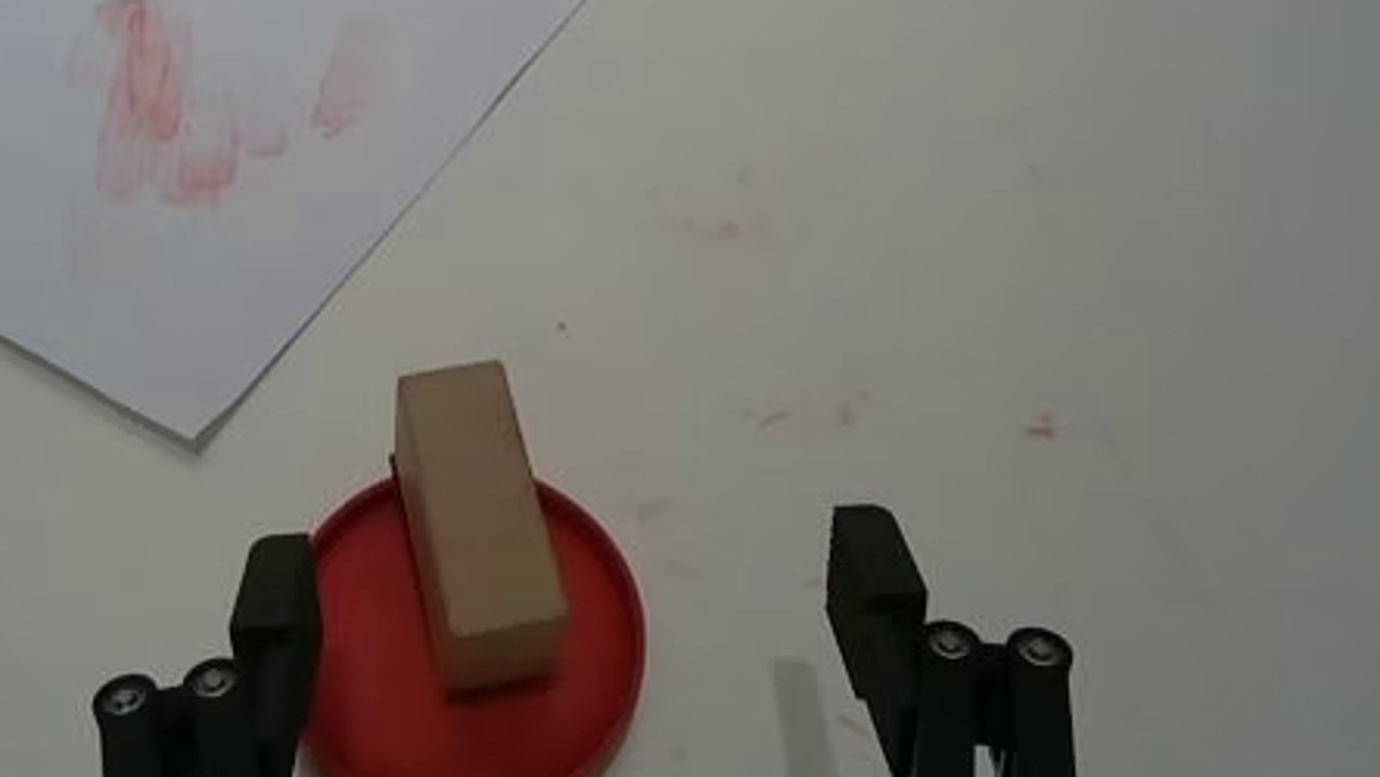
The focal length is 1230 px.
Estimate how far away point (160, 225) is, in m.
0.27
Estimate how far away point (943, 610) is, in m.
0.24
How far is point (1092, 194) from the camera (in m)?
0.30
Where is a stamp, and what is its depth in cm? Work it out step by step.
Position in the image: (480, 523)
Endpoints: (439, 370), (514, 684)
Size in the image = √((514 − 439)² + (684 − 370)²) = 323 px
Real size ≈ 5.4 cm
Depth = focal length × real size / size in the image = 1230 × 5.4 / 323 = 20.6 cm
